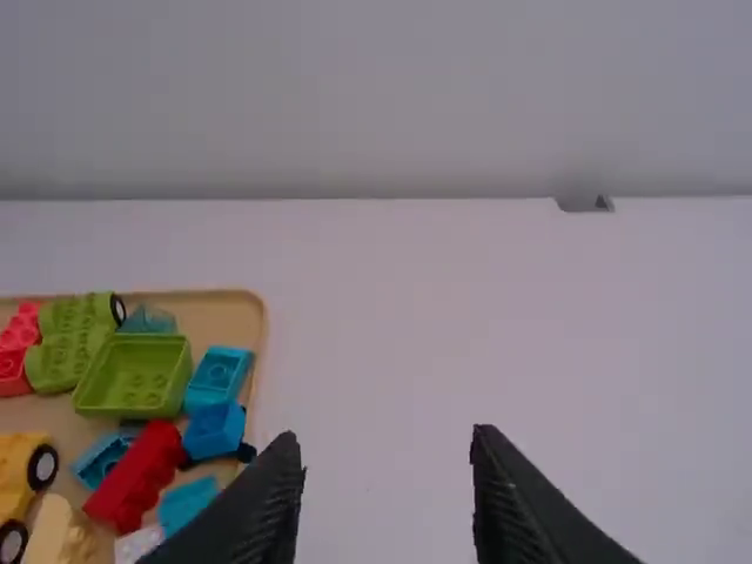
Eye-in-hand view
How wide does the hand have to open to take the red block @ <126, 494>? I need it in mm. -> About 31 mm.
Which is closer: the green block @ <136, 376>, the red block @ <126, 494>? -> The red block.
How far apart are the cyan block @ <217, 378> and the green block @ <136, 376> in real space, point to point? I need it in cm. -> About 5.8 cm.
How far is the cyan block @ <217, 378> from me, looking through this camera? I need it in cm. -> About 34.4 cm.
